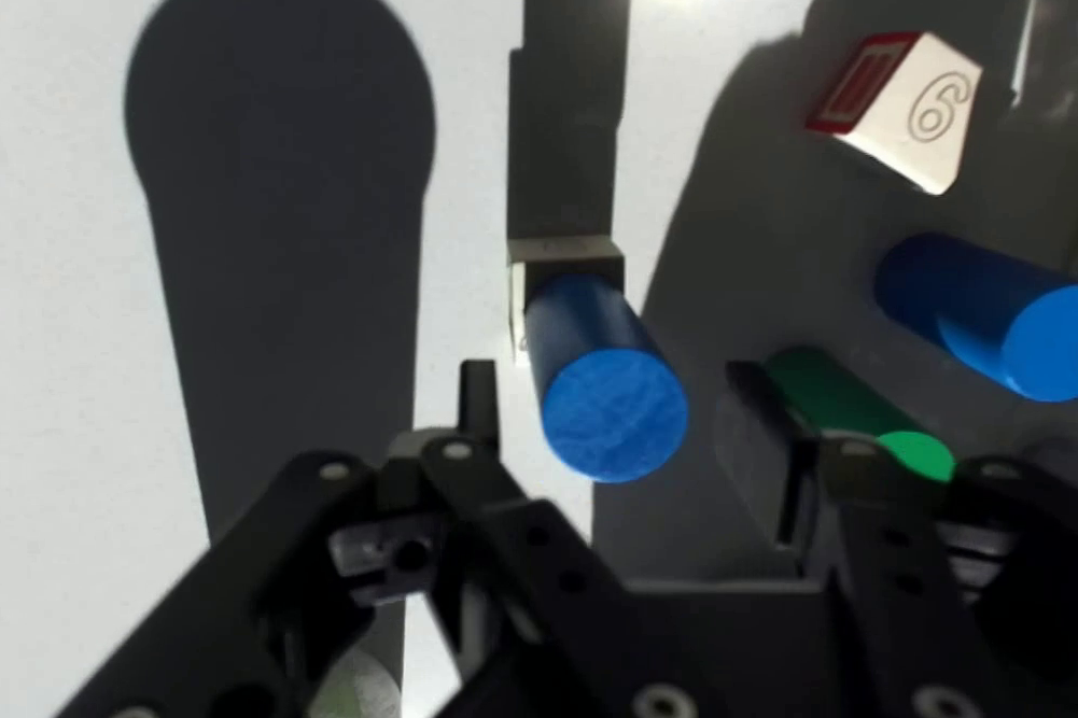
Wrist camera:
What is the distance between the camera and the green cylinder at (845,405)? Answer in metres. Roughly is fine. 0.21 m.
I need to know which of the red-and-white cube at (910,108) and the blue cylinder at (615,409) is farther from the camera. The red-and-white cube.
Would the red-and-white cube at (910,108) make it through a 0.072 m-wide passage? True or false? True.
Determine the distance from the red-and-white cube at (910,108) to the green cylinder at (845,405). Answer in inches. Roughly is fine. 3 in.
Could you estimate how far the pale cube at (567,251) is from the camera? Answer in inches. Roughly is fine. 8 in.
